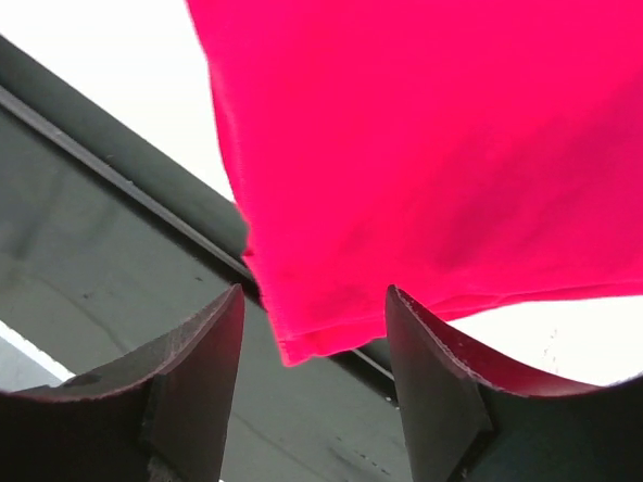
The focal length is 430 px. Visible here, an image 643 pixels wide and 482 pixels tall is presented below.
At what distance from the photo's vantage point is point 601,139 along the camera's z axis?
15.2cm

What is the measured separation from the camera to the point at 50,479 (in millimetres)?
48

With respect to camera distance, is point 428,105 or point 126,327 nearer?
point 428,105

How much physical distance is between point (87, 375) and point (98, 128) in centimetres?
16.2

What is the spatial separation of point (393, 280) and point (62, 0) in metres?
0.19

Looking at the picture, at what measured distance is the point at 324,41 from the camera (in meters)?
0.15

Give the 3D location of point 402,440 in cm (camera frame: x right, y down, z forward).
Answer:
(4.2, 10.4, 22.0)

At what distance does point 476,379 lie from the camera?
7.2 cm

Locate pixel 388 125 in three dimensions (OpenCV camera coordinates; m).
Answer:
(0.025, -0.044, 0.161)

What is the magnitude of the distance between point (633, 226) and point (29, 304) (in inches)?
11.81

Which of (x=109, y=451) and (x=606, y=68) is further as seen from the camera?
(x=606, y=68)

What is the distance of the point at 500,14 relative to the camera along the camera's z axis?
14.5 cm

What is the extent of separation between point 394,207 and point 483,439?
118 mm

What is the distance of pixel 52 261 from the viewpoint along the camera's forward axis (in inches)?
8.99

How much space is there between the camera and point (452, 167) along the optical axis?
16.4cm

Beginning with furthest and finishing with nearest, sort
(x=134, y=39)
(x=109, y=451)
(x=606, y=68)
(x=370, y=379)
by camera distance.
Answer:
(x=370, y=379), (x=134, y=39), (x=606, y=68), (x=109, y=451)

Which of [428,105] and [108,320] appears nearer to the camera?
[428,105]

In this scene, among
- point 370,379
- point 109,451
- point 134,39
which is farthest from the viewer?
point 370,379

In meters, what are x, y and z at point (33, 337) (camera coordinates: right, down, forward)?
(-0.172, 0.057, 0.249)

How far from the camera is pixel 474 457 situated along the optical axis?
6.6 centimetres

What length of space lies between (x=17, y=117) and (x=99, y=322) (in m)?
0.12

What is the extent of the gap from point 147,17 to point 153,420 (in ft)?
0.58

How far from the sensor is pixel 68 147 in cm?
20.9
